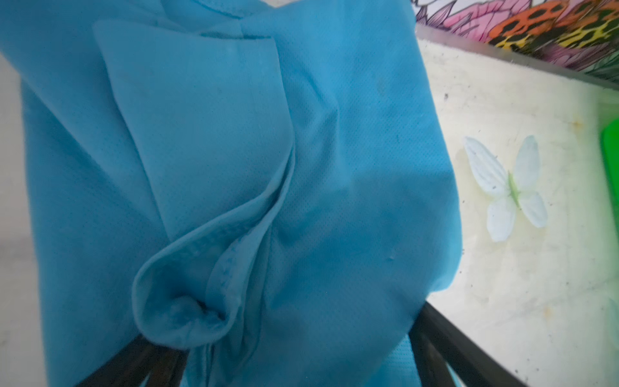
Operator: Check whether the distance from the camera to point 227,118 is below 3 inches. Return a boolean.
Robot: false
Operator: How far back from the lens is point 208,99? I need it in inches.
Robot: 4.0 inches
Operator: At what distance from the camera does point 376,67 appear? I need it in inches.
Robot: 4.6 inches
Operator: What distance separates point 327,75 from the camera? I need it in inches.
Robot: 4.5 inches
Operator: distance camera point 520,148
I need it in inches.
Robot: 7.9 inches
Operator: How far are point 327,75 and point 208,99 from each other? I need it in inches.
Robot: 2.4 inches
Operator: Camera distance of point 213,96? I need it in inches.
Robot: 4.0 inches
